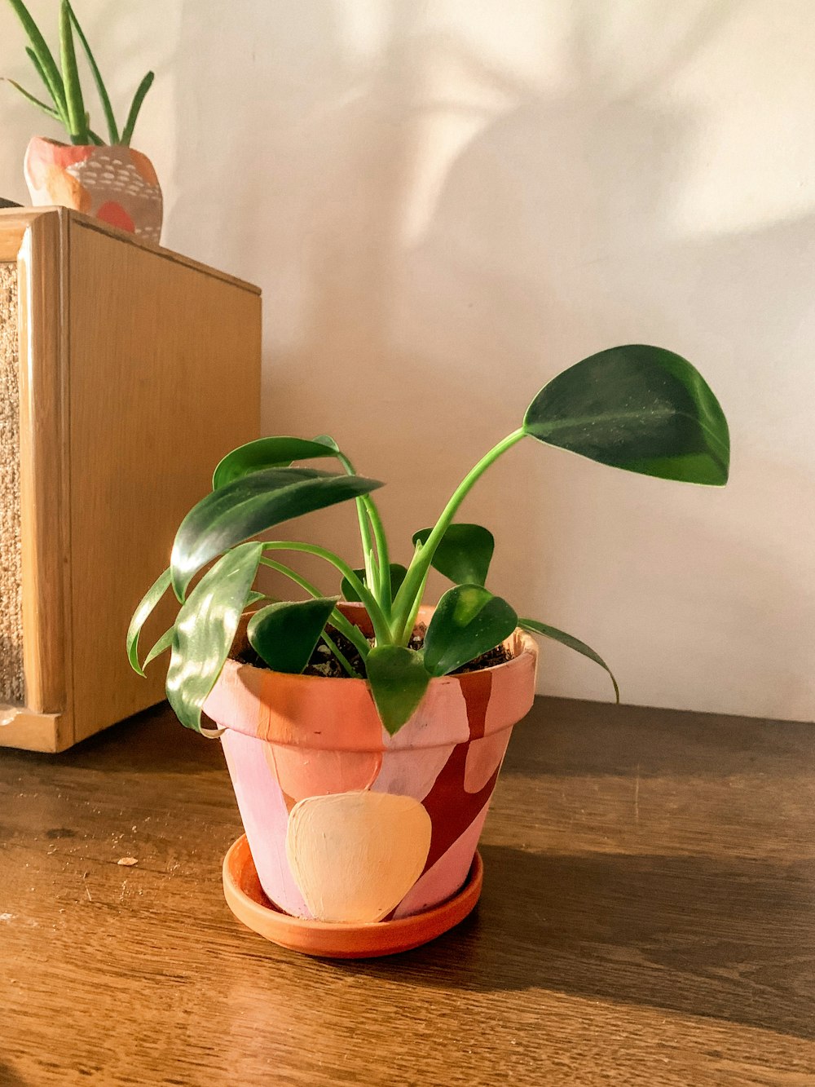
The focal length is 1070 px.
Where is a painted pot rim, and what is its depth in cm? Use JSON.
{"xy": [357, 708], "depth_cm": 44.0}
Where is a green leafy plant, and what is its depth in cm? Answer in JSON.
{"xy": [466, 619], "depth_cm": 44.7}
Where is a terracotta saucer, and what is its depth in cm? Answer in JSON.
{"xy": [332, 932], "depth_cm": 45.9}
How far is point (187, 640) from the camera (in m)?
0.439
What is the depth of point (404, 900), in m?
0.470
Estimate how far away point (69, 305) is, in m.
0.642
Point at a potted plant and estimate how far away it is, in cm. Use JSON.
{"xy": [384, 662], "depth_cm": 43.3}
